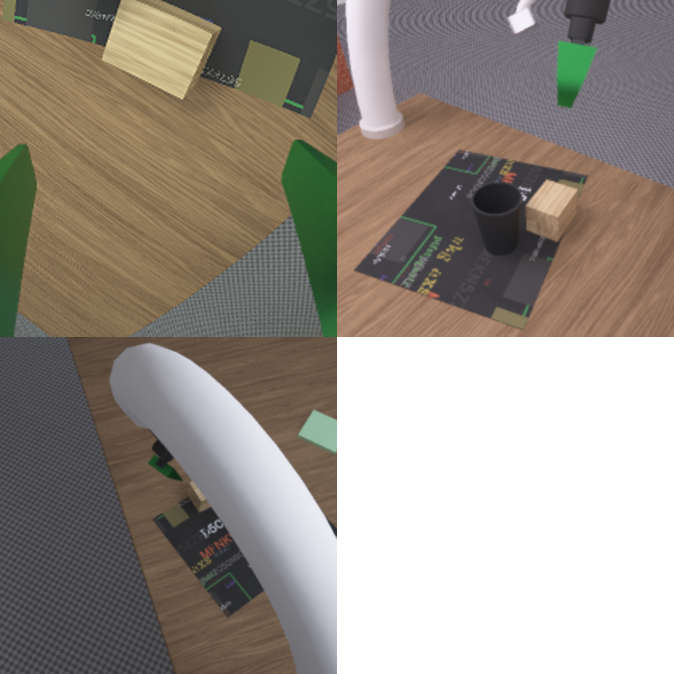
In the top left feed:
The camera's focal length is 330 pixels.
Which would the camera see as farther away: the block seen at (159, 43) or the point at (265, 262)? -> the point at (265, 262)
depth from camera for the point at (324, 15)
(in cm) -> 20.9 cm
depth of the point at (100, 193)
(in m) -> 0.357 m
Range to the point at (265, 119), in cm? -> 26.5 cm
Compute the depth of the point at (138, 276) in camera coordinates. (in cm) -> 40.6 cm
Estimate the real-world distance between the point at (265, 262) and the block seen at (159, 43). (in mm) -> 1328 mm
